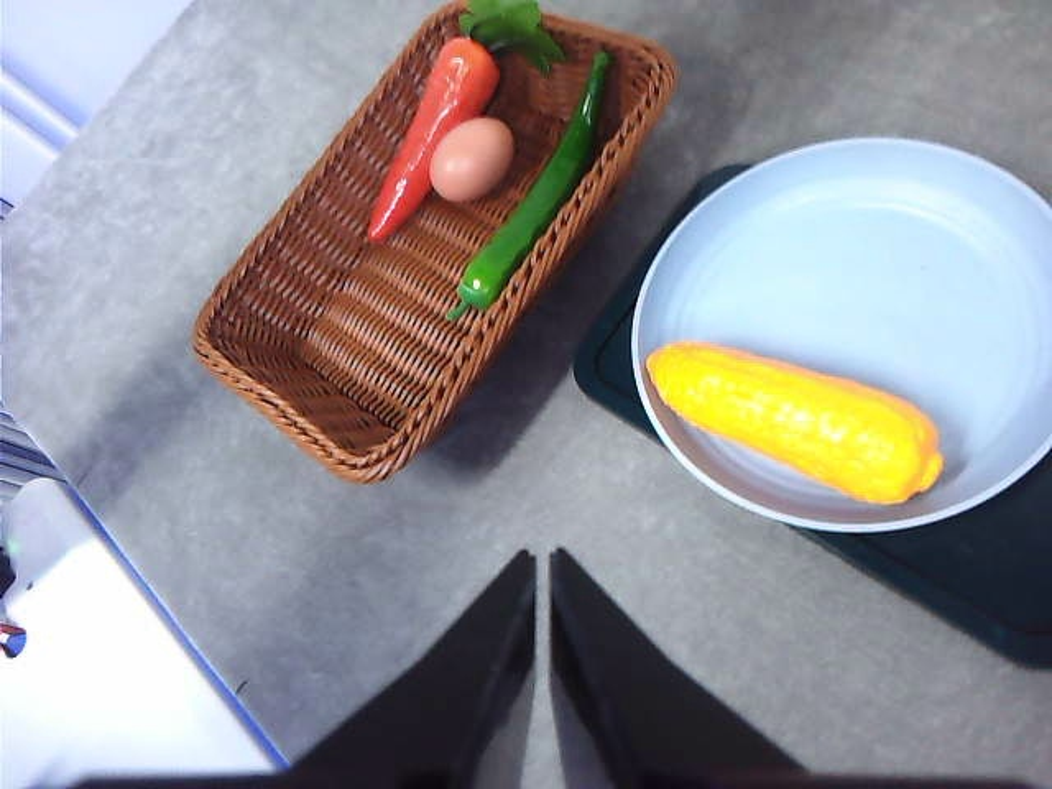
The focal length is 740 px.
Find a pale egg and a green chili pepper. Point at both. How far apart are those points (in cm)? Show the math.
Pale egg: pixel (472, 155), depth ≈ 45.4 cm
Green chili pepper: pixel (498, 258), depth ≈ 41.7 cm
Offset in the image plane ≈ 7.2 cm
Depth offset = 45.4 - 41.7 = 3.7 cm
Total distance = √(offset in the image plane² + depth offset²) = √(7.2² + 3.7²) = 8.1 cm
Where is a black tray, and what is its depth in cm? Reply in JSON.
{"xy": [977, 566], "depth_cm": 31.3}
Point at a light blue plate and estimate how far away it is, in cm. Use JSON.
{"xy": [885, 263], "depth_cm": 37.2}
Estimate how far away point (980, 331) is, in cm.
34.3
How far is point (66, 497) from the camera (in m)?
0.536
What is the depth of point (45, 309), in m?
0.636
